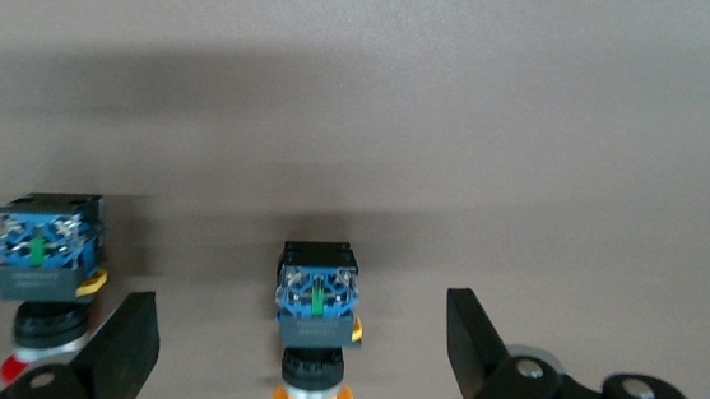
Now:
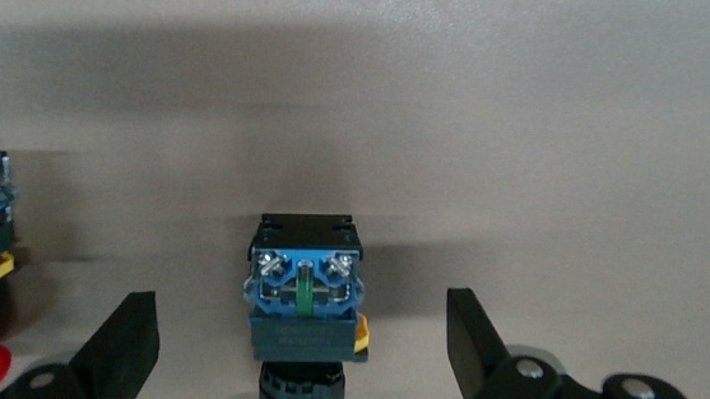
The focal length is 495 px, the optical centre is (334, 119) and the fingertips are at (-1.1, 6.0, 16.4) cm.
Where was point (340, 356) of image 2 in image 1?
[341, 343]
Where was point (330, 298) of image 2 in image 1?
[335, 301]
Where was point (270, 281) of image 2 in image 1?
[294, 289]
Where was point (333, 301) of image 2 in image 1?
[337, 304]
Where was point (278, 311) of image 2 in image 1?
[299, 311]
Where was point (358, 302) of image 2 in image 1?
[355, 305]
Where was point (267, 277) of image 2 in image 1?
[291, 286]
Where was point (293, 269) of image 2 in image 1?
[310, 281]
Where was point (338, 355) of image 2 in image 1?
[340, 342]
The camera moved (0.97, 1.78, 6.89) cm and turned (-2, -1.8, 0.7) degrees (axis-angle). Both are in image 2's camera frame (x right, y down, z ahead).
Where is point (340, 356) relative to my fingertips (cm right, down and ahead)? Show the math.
In image 1: (341, 343)
Lens distortion: small
Corrected for the turn = (341, 343) rotated by (2, 1.8, -0.7) degrees = (359, 323)
Shift in y = 323 - 356 = -33 px
Pixels from centre = 323 - 119 = 204 px
Depth = (focal length * move down - pixels from centre * move ahead) / shift = (495 * 1.78 - 204 * 6.89) / (-33) = (881.1 - 1405.56) / (-33) = -524.46 / (-33) = 15.9 cm
Right of the camera = (x - centre x) * depth / focal length = (340 - 334) * 15.9 / 495 = 0.2 cm
Down from the camera = (y - centre y) * depth / focal length = (356 - 119) * 15.9 / 495 = 7.6 cm
Offset = (right, down, depth) - fingertips = (0.2, 7.6, 15.9) - (-1.1, 6.0, 16.4) = (1.3, 1.6, -0.5) cm
Between the fingers? maybe
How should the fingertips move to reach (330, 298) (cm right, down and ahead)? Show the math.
In image 1: (335, 301)
Lens distortion: small
Corrected for the turn = (335, 301) rotated by (2, 1.8, -0.7) degrees = (353, 282)
Shift in x = 353 - 330 = 23 px
Pixels from centre = 353 - 334 = 19 px
Depth = (focal length * move right - pixels from centre * move ahead) / shift = (495 * 0.97 - 19 * 6.89) / 23 = (480.15 - 130.91) / 23 = 349.24 / 23 = 15.2 cm
Right of the camera = (x - centre x) * depth / focal length = (330 - 334) * 15.2 / 495 = -0.1 cm
Down from the camera = (y - centre y) * depth / focal length = (298 - 119) * 15.2 / 495 = 5.5 cm
Offset = (right, down, depth) - fingertips = (-0.1, 5.5, 15.2) - (-1.1, 6.0, 16.4) = (1.0, -0.5, -1.2) cm
Between the fingers? yes
